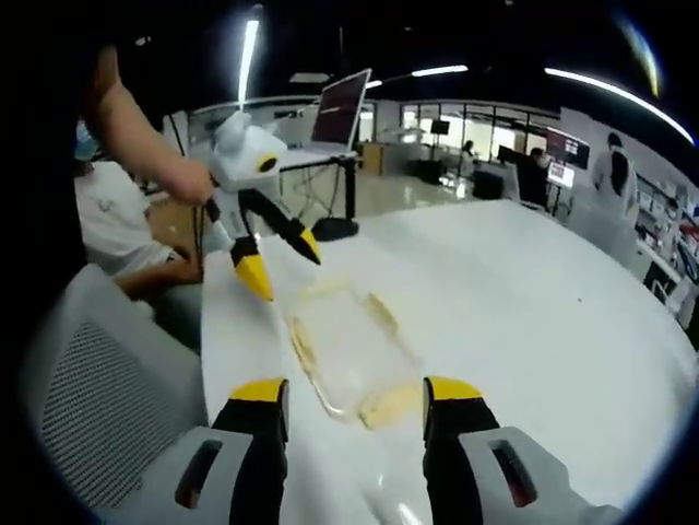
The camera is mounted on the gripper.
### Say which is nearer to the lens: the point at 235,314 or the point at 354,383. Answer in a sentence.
Of the point at 235,314 and the point at 354,383, the one in front from the camera's view is the point at 354,383.

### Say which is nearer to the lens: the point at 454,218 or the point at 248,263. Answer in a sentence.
Of the point at 454,218 and the point at 248,263, the one in front from the camera's view is the point at 248,263.

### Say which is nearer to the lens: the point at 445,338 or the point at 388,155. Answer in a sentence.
Of the point at 445,338 and the point at 388,155, the one in front from the camera's view is the point at 445,338.

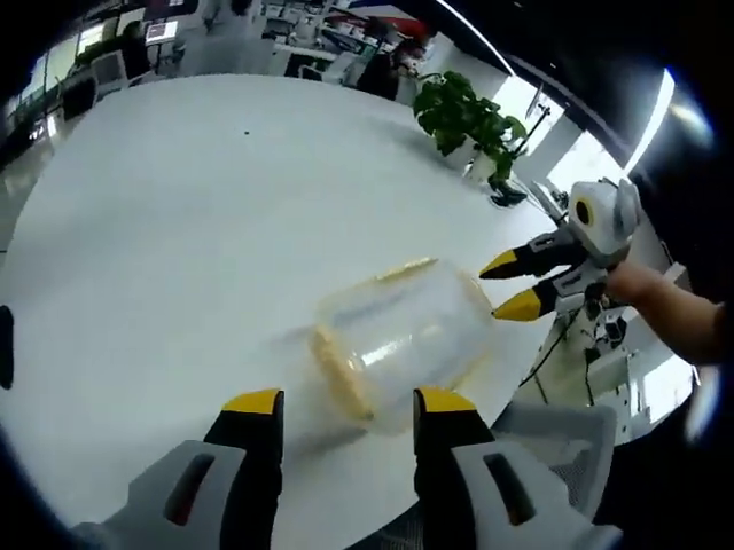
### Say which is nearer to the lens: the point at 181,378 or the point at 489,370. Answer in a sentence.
Of the point at 181,378 and the point at 489,370, the one in front from the camera's view is the point at 181,378.

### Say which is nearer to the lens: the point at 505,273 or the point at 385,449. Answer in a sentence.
Of the point at 505,273 and the point at 385,449, the one in front from the camera's view is the point at 385,449.

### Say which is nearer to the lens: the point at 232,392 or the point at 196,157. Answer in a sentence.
Of the point at 232,392 and the point at 196,157, the one in front from the camera's view is the point at 232,392.

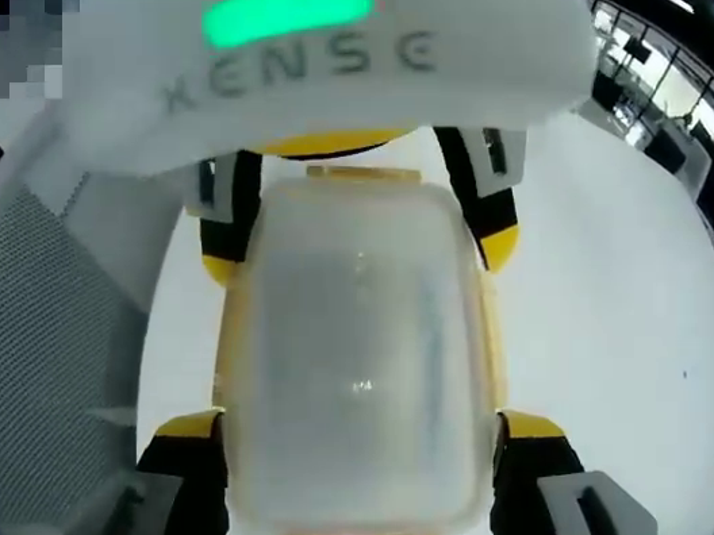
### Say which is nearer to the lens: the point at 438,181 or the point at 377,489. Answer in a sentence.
Of the point at 438,181 and the point at 377,489, the one in front from the camera's view is the point at 377,489.

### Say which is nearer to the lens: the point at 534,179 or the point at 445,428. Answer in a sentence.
Of the point at 534,179 and the point at 445,428, the one in front from the camera's view is the point at 445,428.

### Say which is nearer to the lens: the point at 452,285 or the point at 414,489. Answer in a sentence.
Of the point at 452,285 and the point at 414,489, the one in front from the camera's view is the point at 414,489.

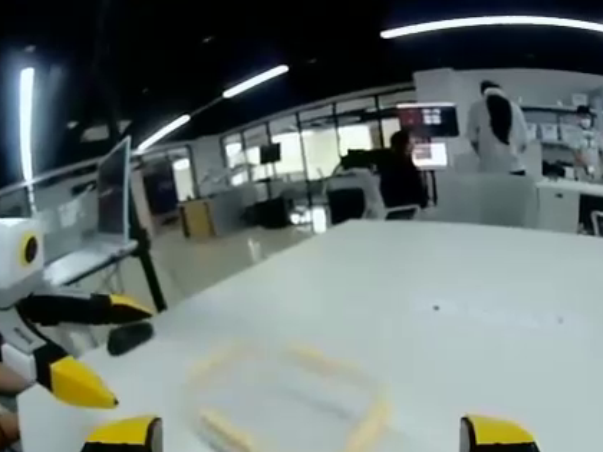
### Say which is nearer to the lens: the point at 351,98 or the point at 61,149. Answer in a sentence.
Of the point at 351,98 and the point at 61,149, the one in front from the camera's view is the point at 61,149.

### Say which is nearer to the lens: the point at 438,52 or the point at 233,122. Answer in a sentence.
Of the point at 438,52 and the point at 233,122, the one in front from the camera's view is the point at 438,52.

